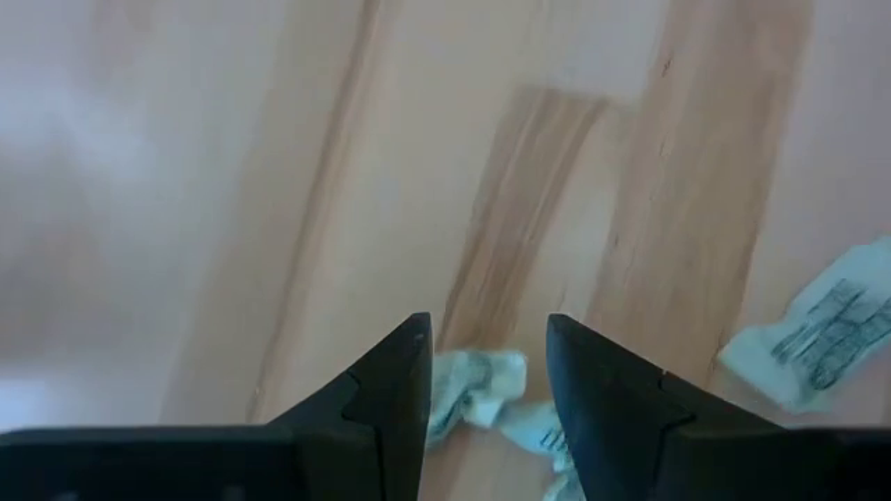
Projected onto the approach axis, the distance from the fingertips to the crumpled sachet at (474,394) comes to 1.7 centimeters.
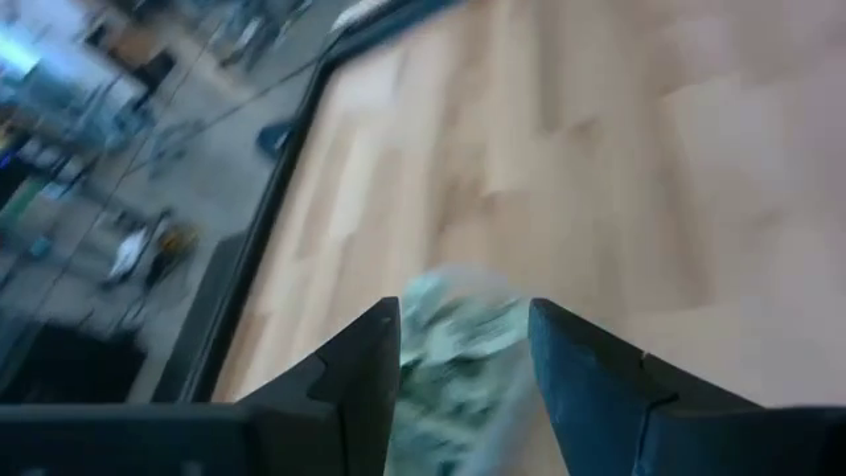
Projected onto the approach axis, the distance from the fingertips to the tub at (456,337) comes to 9.0 centimeters.
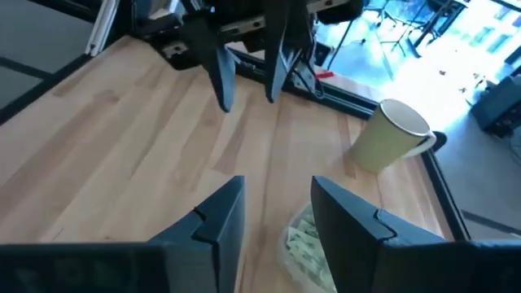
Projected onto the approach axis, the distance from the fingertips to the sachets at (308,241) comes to 15.7 centimeters.
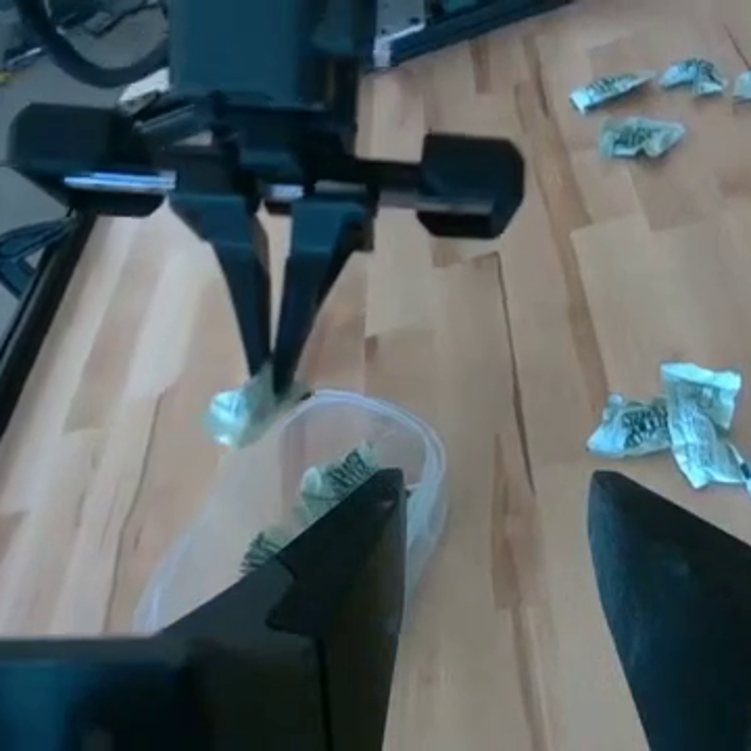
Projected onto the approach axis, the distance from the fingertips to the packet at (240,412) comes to 13.2 centimeters.
